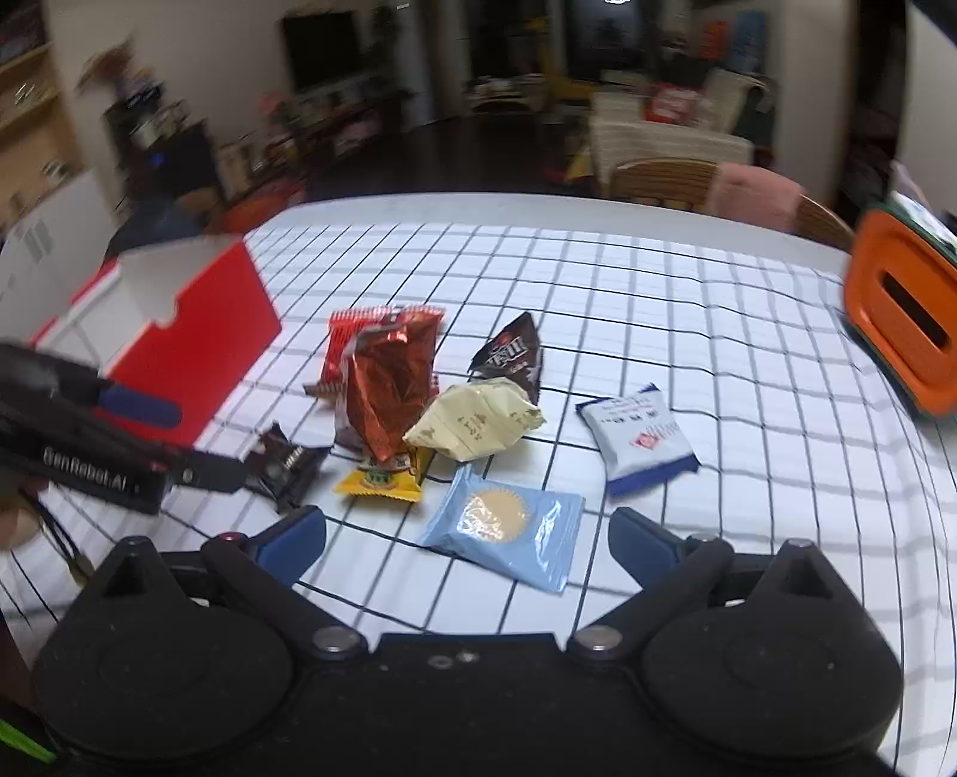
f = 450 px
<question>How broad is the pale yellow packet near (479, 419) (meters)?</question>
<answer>About 0.04 m, judging by the image.</answer>
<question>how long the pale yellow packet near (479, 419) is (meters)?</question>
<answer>Around 0.07 m long.</answer>
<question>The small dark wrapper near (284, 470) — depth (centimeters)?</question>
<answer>Roughly 27 cm.</answer>
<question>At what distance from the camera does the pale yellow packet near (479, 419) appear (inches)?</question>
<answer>10 in or so.</answer>
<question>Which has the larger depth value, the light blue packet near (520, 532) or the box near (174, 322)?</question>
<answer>The box is the farther one.</answer>
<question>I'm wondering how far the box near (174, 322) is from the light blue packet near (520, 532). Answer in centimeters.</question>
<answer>approx 30 cm</answer>
